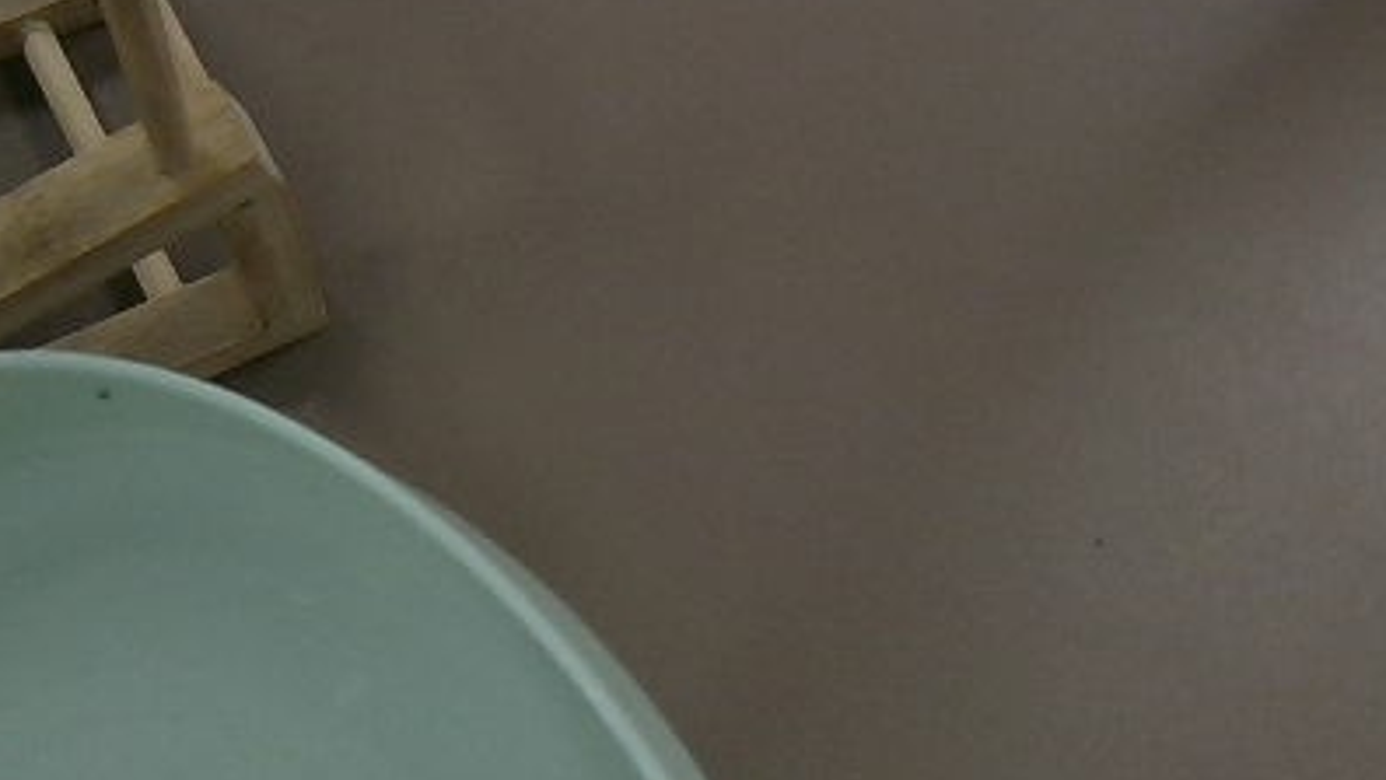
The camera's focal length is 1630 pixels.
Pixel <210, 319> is 2.2 cm above the tabletop.
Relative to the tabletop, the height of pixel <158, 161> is 10.3 cm.
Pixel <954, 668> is 0.0 cm above the tabletop.
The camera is 38.7 cm above the tabletop.
